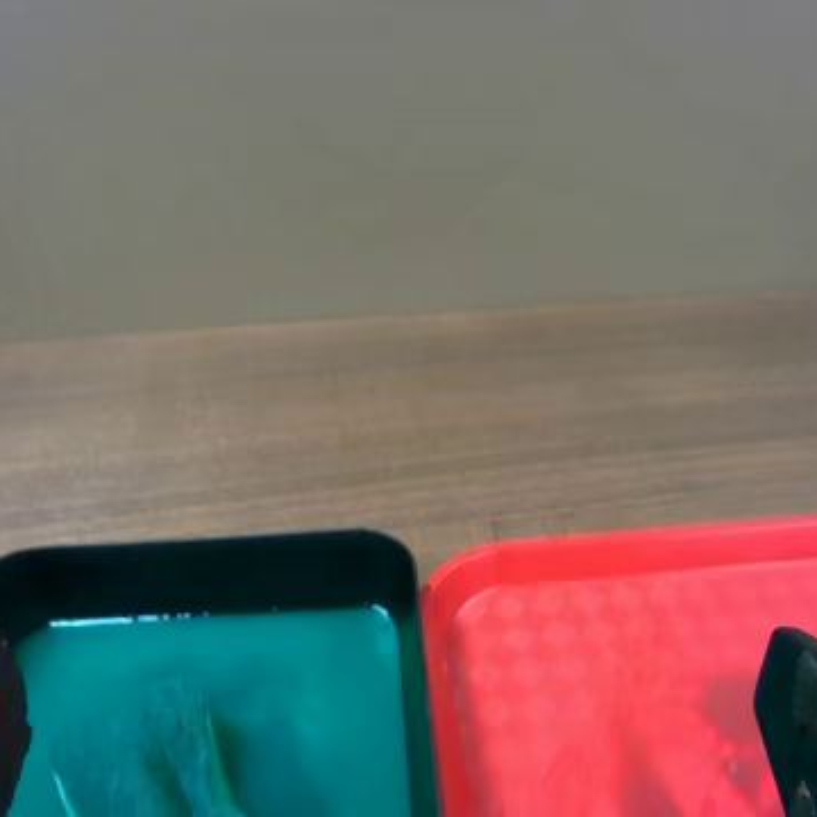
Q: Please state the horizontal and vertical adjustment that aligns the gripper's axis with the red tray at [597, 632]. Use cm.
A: right: 8.6 cm and down: 15.0 cm
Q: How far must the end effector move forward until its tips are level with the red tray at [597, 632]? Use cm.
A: approximately 16.9 cm
